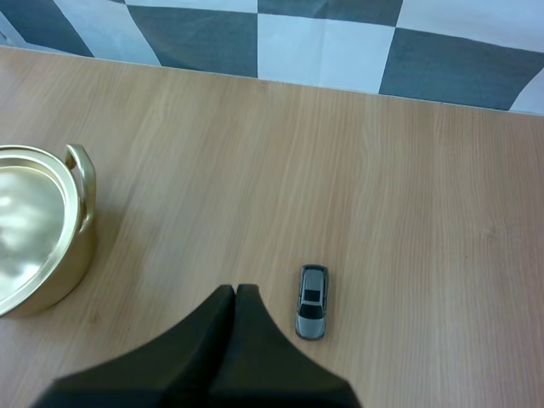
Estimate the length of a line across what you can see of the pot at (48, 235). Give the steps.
Real span ≈ 14.5 cm
Opposite edges: (48, 152), (48, 307)
Span in pixels = 307 - 152 = 155 px
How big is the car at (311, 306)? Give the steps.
Real span ≈ 6.6 cm
Opposite edges: (309, 339), (315, 265)
Span in pixels = √((315 - 309)² + (339 - 265)²) = 74 px
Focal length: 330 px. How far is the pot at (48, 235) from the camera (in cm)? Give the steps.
Depth = focal length × real span / span in pixels = 330 × 14.5 / 155 = 30.9 cm
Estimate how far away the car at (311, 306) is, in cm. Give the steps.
Depth = focal length × real span / span in pixels = 330 × 6.6 / 74 = 29.4 cm
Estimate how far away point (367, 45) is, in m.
0.373
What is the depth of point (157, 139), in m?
0.398
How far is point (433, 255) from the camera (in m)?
0.326
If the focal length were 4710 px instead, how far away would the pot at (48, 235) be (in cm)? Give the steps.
Depth = focal length × real span / span in pixels = 4710 × 14.5 / 155 = 440.6 cm
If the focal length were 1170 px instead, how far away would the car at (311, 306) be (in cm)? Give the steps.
Depth = focal length × real span / span in pixels = 1170 × 6.6 / 74 = 104.4 cm
